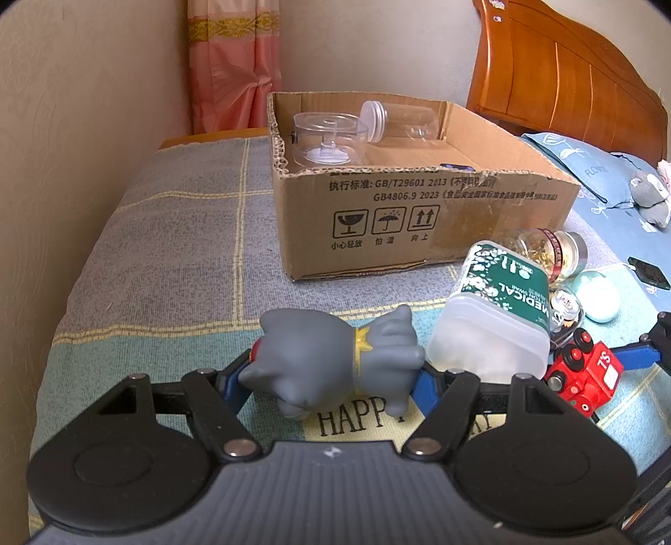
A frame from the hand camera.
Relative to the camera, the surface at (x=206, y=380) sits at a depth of 9.1 cm.
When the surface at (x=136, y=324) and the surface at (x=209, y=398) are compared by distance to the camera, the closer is the surface at (x=209, y=398).
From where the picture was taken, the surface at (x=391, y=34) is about 80.6 cm away.
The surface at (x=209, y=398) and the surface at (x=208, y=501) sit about 3.9 cm from each other.
